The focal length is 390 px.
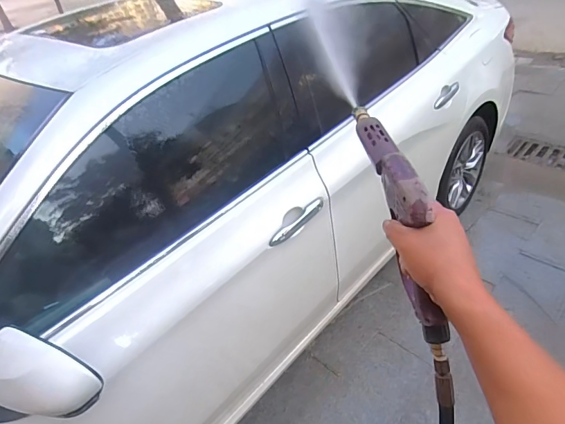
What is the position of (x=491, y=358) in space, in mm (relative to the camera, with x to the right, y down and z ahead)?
(198, 138, 359)

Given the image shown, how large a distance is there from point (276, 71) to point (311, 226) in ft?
1.77

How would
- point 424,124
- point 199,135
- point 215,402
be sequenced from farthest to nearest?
1. point 424,124
2. point 199,135
3. point 215,402

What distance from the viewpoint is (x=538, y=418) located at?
0.32 metres

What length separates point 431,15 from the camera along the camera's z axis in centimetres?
209.3

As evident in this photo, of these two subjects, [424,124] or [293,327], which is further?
[424,124]

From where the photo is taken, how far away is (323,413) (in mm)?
1633

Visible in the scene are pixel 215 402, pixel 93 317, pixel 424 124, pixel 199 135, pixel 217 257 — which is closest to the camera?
pixel 93 317

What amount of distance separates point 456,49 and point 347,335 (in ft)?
4.95

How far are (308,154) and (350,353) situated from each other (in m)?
1.03

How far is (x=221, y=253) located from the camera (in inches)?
44.10

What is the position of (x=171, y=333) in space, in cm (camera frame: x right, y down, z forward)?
(-33.4, 36.7, 119.2)

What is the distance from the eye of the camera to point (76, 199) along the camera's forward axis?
0.99m

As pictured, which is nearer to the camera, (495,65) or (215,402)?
(215,402)

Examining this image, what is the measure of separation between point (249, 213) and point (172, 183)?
51.4 centimetres

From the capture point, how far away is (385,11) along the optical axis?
4.681ft

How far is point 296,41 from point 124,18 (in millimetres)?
1681

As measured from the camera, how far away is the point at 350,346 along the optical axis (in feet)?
6.10

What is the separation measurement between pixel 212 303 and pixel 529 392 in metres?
1.07

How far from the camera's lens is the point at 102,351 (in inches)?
36.15

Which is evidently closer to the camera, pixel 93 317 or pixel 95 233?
pixel 93 317

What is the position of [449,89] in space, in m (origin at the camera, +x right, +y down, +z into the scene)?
(0.773, -0.570, 1.772)

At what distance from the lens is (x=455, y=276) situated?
1.266 ft
